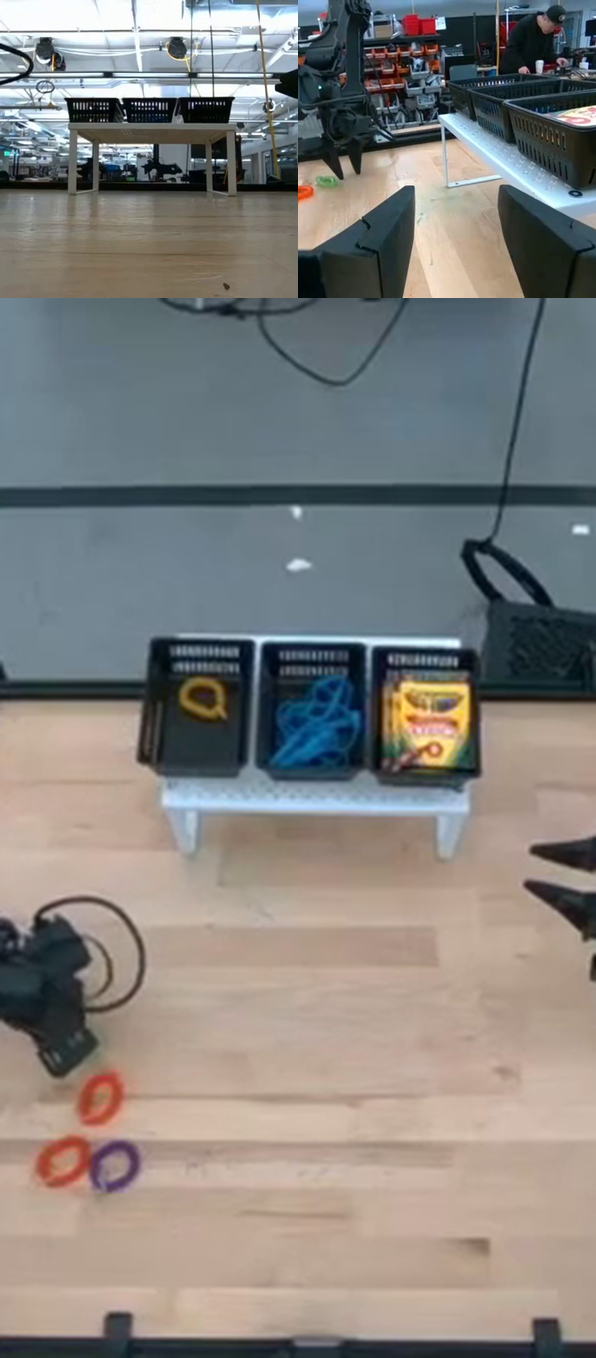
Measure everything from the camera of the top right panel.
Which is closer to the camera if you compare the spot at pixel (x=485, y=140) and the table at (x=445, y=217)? The spot at pixel (x=485, y=140).
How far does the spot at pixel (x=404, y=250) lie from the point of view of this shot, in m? 0.082m.
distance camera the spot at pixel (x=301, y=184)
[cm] 55.6cm.
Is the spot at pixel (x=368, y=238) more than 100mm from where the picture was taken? No.
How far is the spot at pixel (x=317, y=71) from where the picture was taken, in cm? 50.3cm.
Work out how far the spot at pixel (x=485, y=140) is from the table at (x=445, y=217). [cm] 16.0cm.
